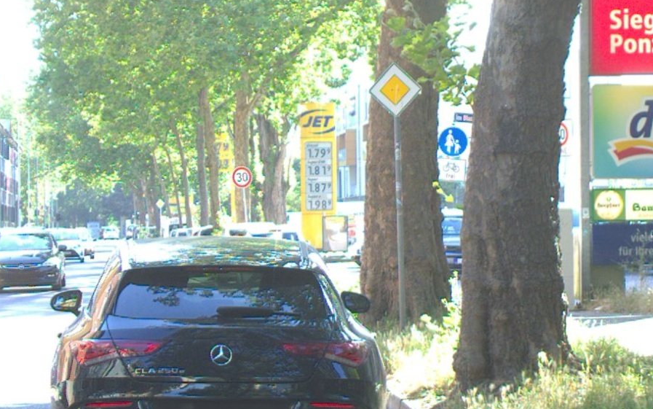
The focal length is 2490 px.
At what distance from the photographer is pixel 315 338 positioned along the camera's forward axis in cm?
1244

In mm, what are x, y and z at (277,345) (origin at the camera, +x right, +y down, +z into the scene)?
(-240, 689, 12292)

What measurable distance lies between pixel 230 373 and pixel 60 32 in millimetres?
68079

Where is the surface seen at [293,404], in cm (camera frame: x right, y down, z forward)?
(-16, 98, 1229)

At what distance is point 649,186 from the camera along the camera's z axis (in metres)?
37.4

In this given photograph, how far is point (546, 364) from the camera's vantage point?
18.9 metres

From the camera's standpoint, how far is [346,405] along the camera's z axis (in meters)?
12.4

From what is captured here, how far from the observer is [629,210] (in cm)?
3747

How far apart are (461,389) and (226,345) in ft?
24.6

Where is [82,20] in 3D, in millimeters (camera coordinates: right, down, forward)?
(-7767, -5807, 79306)

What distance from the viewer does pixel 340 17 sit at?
2555 inches

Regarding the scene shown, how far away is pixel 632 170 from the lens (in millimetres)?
37456

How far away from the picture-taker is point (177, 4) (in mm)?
64759

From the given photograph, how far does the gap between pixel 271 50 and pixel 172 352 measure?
5463 cm

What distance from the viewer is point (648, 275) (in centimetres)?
3781
